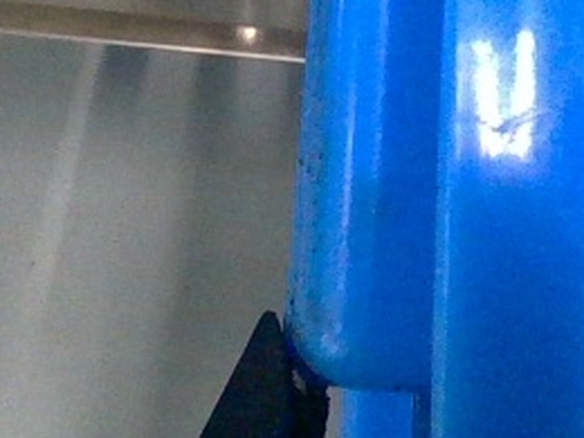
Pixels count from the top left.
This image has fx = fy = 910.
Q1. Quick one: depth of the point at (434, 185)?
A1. 7.0 centimetres.

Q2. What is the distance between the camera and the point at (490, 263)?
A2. 6.4 centimetres.

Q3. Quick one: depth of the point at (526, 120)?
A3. 6.4 centimetres.

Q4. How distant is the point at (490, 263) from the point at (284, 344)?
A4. 3.0 centimetres.

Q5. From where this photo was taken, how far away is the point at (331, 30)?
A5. 7.8 centimetres.

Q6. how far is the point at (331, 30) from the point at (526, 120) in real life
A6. 2.2 centimetres.

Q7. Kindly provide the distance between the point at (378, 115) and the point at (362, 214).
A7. 0.8 centimetres.

